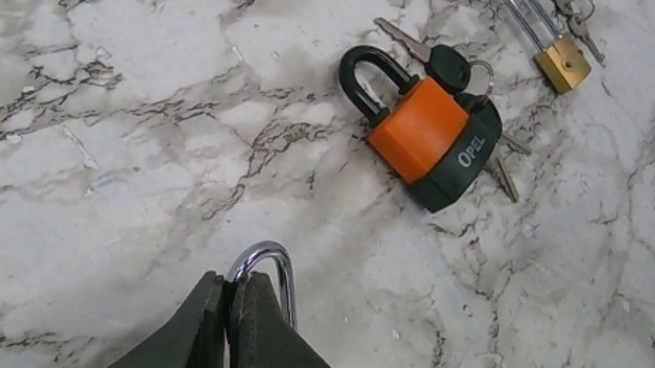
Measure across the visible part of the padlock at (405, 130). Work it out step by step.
Physical span ≈ 5.6 cm
Endpoints: (356, 107), (482, 167)
Span in pixels = √((482 - 356)² + (167 - 107)²) = 140 px
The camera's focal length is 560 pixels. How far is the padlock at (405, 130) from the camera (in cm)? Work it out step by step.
Distance = focal length · physical span / span in pixels = 560 · 5.6 / 140 = 22.4 cm
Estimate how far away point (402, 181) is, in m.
0.235
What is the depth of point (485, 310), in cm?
23.7
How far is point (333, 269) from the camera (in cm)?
20.7
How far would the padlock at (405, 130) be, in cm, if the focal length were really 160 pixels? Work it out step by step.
Distance = focal length · physical span / span in pixels = 160 · 5.6 / 140 = 6.4 cm
